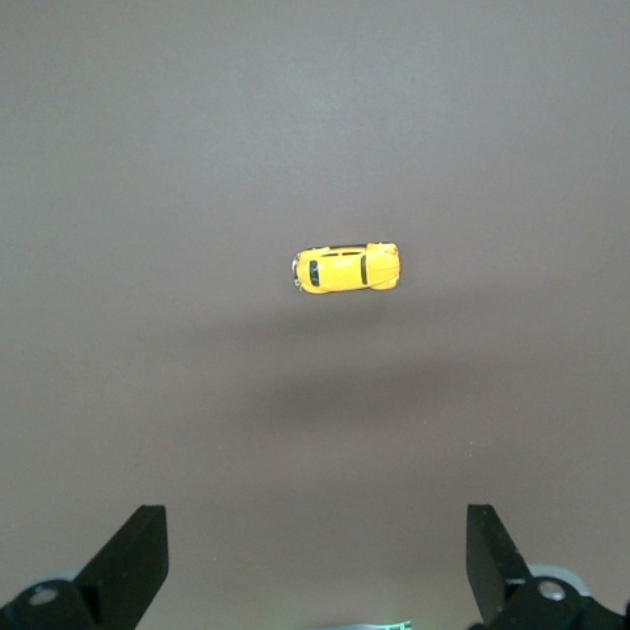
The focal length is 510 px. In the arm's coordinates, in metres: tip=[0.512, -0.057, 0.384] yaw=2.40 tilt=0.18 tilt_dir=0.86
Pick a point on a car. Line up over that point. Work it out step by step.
Car: pixel (347, 268)
Where the gripper would land: (338, 286)
Gap right in the picture ≈ 0.009 m
Gap up in the picture ≈ 0.019 m
Picture right, in the arm's axes = (cos(yaw), sin(yaw)) = (cos(2.40), sin(2.40)) = (-0.737, 0.675)
Picture up, in the arm's axes = (-sin(yaw), cos(yaw)) = (-0.675, -0.737)
Move = gap right · picture right + gap up · picture up = 0.009 · (-0.737, 0.675) + 0.019 · (-0.675, -0.737) = (-0.019, -0.008) m
New position = tip + move = (0.512, -0.057) + (-0.019, -0.008) = (0.493, -0.065) m
Distance to move = √((-0.019)² + (-0.008)²) = 0.021 m
Already lined up (within 0.02 m)? 0.021 ≥ 0.02, so no
